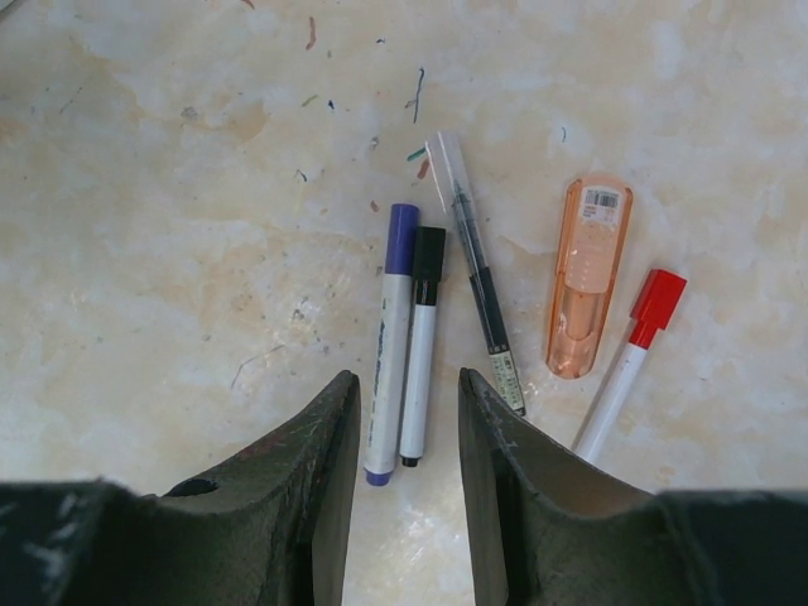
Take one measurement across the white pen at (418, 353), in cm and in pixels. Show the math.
Physical span ≈ 10.4 cm
Endpoints: (407, 466), (432, 228)
Span in pixels = √((432 − 407)² + (466 − 228)²) = 239 px
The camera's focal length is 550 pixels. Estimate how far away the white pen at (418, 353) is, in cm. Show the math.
Depth = focal length × physical span / span in pixels = 550 × 10.4 / 239 = 23.9 cm
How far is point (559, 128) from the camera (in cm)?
23.9
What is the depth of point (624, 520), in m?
0.04
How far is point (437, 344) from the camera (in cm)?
24.4
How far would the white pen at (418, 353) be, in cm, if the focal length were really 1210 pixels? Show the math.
Depth = focal length × physical span / span in pixels = 1210 × 10.4 / 239 = 52.7 cm
